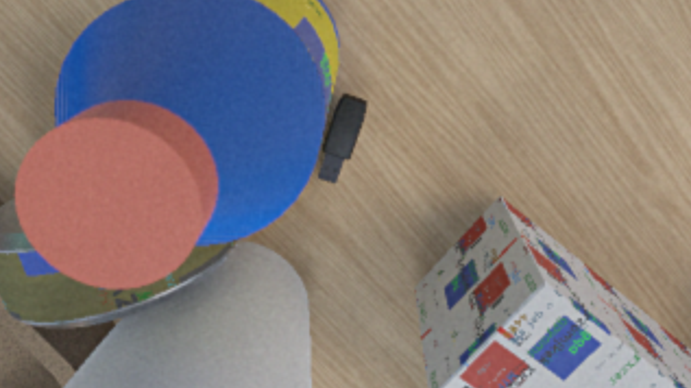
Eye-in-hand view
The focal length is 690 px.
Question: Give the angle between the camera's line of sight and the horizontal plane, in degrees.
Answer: 70

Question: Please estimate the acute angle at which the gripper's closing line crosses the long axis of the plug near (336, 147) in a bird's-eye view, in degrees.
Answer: 70

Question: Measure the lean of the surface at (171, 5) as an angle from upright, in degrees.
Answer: 27

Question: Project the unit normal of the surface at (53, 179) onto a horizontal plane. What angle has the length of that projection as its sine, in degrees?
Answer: 0

